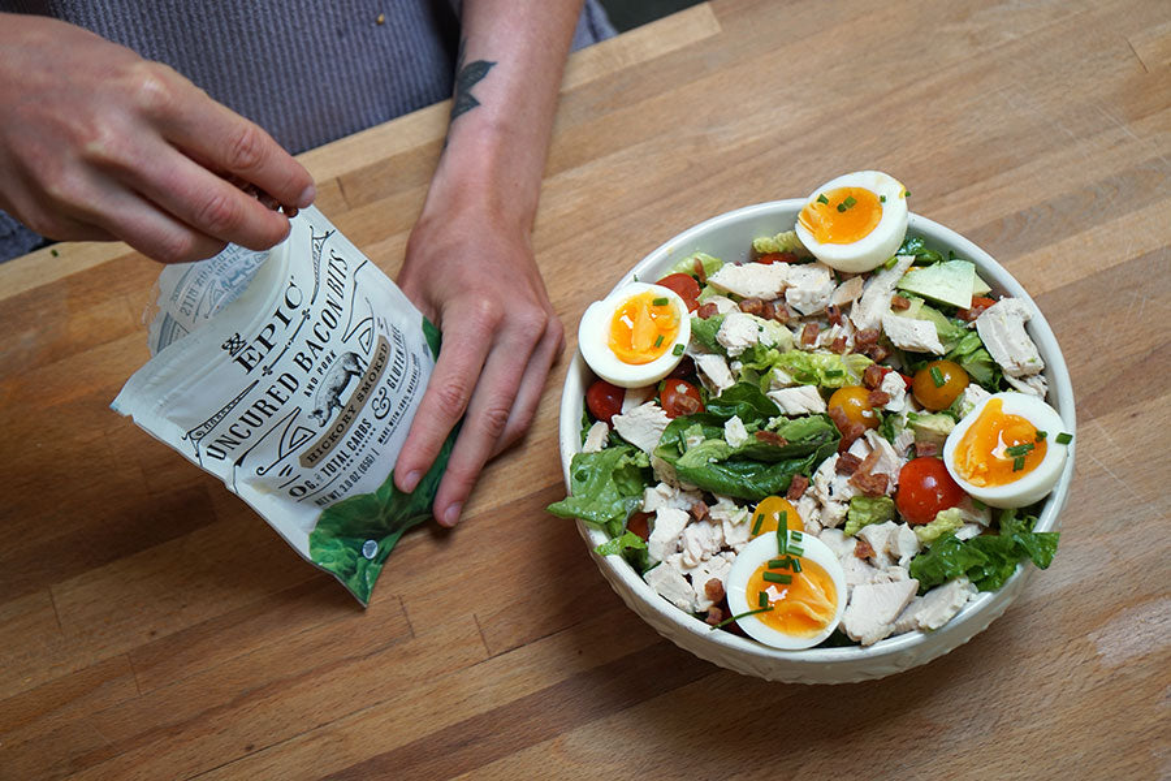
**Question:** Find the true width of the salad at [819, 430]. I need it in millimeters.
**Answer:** I'd say 215mm.

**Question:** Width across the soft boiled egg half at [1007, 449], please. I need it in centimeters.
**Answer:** 4.9cm, roughly.

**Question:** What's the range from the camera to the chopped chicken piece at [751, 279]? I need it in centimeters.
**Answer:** I'd estimate 72.4cm.

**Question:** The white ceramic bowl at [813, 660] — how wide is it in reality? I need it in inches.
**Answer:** Around 8.6in across.

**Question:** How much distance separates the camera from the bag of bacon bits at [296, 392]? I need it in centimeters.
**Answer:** About 69.7cm.

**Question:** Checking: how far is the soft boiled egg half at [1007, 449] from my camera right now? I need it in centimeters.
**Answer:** Roughly 66.4cm.

